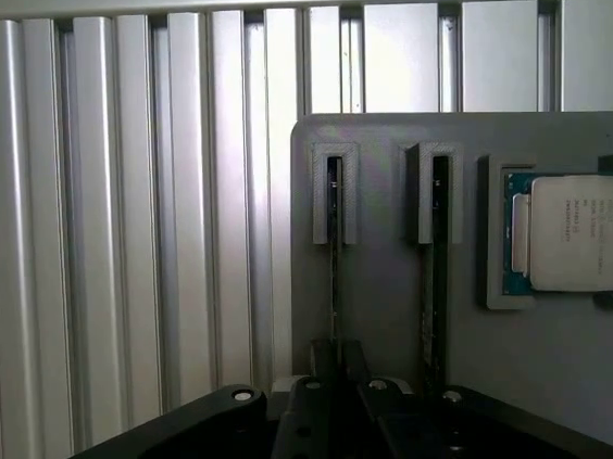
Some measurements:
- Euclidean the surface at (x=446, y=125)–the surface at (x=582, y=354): 10.1 centimeters.
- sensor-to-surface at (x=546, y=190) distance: 14.6 centimeters.
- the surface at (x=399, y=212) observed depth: 16.0 centimeters.
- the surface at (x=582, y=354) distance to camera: 16.2 centimeters.
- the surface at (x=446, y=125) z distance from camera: 16.0 centimeters.
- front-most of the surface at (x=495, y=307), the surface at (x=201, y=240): The surface at (x=495, y=307).
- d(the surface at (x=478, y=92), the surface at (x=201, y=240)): 12.5 centimeters.
